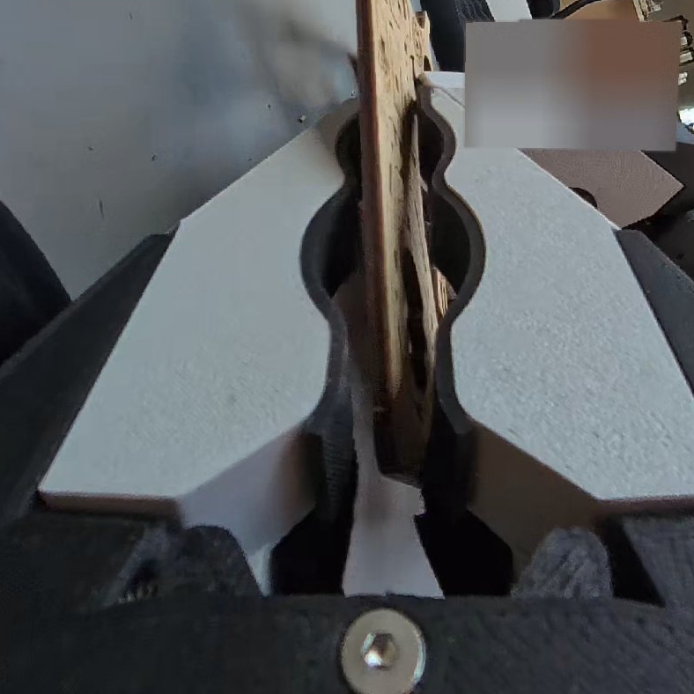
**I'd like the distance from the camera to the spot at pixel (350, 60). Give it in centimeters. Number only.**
27.2

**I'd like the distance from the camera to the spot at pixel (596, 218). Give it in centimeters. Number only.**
9.3

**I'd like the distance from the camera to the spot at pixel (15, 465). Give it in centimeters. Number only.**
7.5

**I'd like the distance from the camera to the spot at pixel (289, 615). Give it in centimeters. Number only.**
6.0

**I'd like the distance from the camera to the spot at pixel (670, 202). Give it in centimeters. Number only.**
20.7

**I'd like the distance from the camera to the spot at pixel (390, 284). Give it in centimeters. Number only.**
10.2

